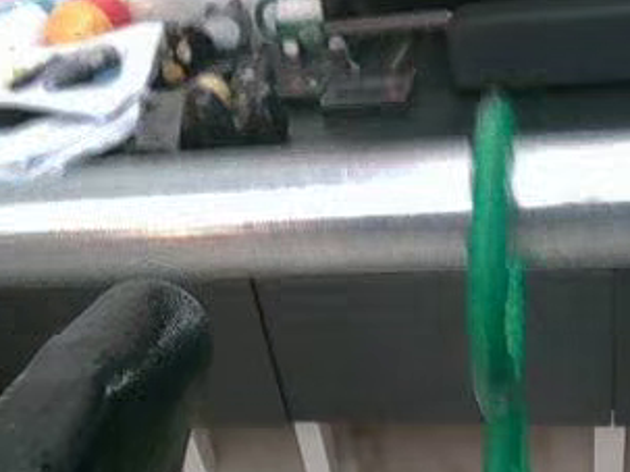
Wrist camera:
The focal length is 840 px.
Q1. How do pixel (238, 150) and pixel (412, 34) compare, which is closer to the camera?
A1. pixel (238, 150)

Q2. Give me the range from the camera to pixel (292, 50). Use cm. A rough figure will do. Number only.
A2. 109

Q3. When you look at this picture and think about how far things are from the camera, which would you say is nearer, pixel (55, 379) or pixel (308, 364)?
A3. pixel (55, 379)

